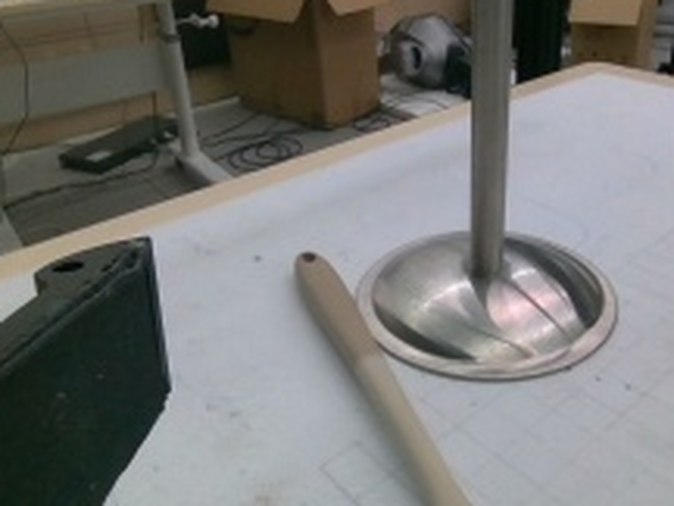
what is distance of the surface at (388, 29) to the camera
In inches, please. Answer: Around 113.4 inches
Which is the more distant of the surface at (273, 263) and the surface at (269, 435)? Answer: The surface at (273, 263)
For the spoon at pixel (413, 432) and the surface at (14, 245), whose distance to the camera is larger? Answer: The surface at (14, 245)
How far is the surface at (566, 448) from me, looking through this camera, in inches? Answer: Around 11.3 inches
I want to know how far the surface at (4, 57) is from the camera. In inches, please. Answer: Around 74.0 inches
